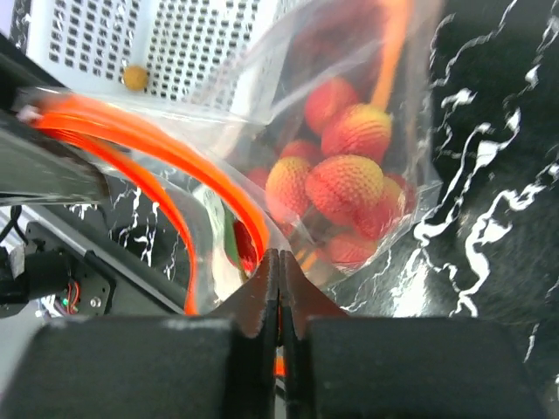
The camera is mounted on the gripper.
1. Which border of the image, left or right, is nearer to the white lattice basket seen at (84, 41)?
left
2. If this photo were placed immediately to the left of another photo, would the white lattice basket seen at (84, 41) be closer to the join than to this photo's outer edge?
no
